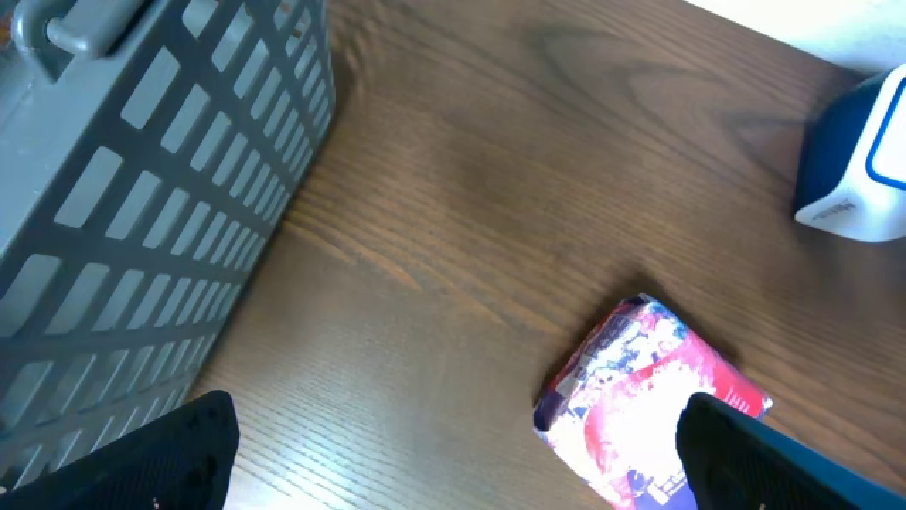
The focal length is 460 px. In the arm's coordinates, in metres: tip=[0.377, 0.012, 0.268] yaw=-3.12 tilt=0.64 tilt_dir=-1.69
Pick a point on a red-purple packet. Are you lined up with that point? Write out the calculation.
Red-purple packet: pixel (612, 404)
Where the gripper would land if lowered straight down: (418, 359)
Offset right in the picture ≈ 0.135 m
Offset up in the picture ≈ -0.029 m
Picture right, in the arm's axes = (cos(yaw), sin(yaw)) = (cos(-3.12), sin(-3.12)) = (-1.000, -0.022)
Picture up, in the arm's axes = (-sin(yaw), cos(yaw)) = (0.022, -1.000)
Move = offset right · picture right + offset up · picture up = 0.135 · (-1.000, -0.022) + (-0.029) · (0.022, -1.000) = (-0.136, 0.026) m
Target = tip + move = (0.377, 0.012) + (-0.136, 0.026) = (0.241, 0.038) m
Length of the move = √((-0.136)² + 0.026²) = 0.138 m
Lined up (within 0.02 m)? 0.138 ≥ 0.02, so no
